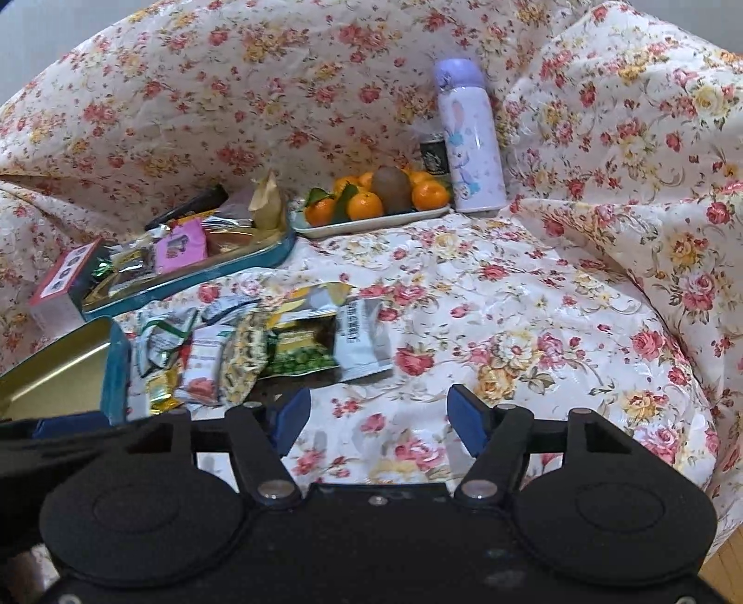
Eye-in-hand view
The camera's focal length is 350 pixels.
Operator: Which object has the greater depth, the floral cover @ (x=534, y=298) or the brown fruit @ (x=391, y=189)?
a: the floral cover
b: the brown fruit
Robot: b
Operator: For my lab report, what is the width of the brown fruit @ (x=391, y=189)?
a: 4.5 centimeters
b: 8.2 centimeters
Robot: a
